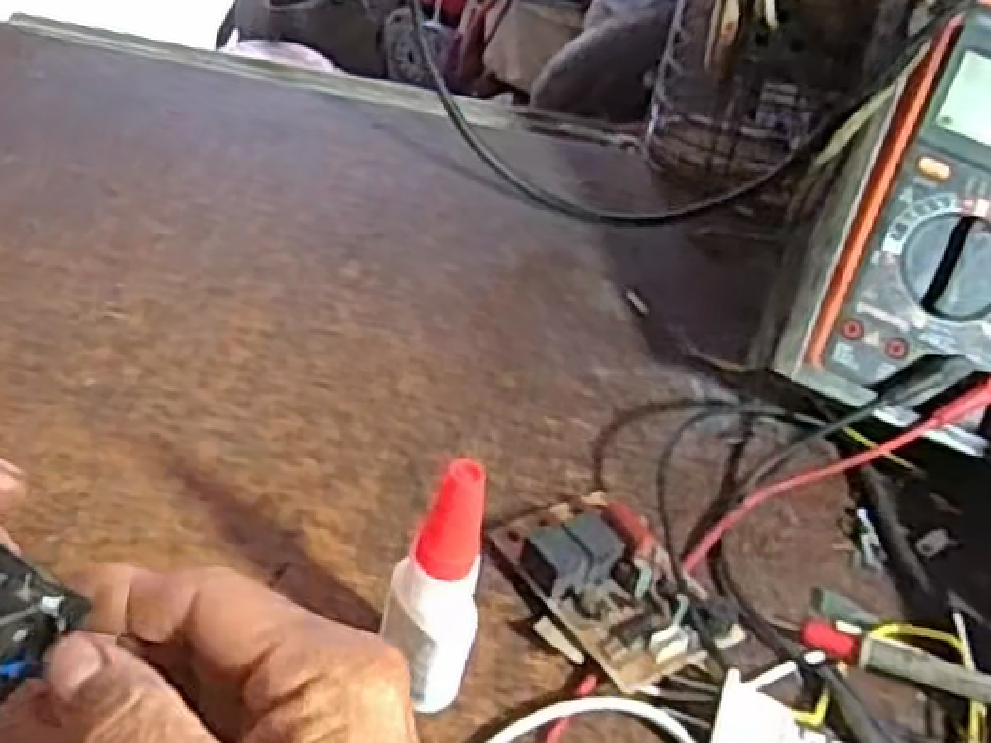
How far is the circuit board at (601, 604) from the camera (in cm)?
42.8
